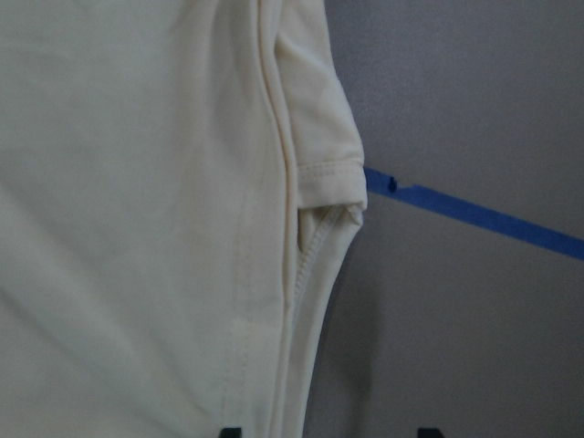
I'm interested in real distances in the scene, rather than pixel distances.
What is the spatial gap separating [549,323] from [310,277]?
12.2cm

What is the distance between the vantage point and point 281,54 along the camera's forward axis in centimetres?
18.6

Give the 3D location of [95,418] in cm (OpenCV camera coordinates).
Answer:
(-7.1, 7.2, 15.2)

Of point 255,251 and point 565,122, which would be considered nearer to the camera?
point 255,251

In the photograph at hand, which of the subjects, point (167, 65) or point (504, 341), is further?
point (504, 341)

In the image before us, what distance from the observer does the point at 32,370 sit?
14.8 centimetres

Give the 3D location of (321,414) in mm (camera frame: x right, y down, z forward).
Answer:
(12, 83, 177)

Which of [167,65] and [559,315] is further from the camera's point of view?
[559,315]

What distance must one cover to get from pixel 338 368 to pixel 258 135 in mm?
104

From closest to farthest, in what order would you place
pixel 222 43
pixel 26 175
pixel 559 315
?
pixel 26 175 → pixel 222 43 → pixel 559 315

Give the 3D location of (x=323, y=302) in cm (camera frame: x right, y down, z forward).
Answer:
(1.3, 3.6, 17.9)

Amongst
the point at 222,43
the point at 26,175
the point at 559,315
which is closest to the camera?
the point at 26,175

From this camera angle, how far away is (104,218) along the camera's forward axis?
0.162 m

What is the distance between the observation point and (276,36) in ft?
0.611

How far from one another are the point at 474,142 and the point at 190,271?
0.477 feet

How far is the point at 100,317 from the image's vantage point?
156 millimetres

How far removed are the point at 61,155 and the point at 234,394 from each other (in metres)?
0.114

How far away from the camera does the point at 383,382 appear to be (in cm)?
18.4

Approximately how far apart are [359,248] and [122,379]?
108 millimetres

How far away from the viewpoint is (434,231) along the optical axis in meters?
0.195

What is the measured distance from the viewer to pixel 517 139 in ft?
0.685

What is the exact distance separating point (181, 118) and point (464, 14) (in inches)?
5.83

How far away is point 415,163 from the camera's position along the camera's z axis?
196 millimetres
